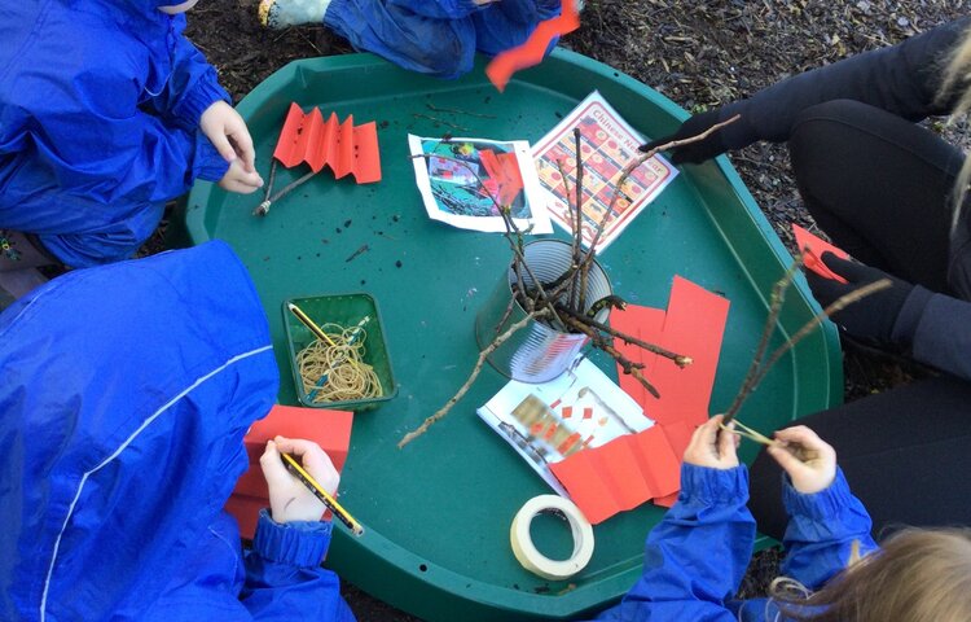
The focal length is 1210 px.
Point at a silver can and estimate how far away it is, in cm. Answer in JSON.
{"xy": [537, 336], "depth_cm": 155.1}
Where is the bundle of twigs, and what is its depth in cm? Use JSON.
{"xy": [569, 285], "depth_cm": 155.7}
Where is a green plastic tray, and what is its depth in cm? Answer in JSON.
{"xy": [347, 319], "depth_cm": 167.8}
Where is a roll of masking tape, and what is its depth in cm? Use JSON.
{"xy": [540, 559], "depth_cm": 157.5}
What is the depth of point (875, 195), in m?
1.780
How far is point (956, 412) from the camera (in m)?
1.637
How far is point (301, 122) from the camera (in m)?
1.842
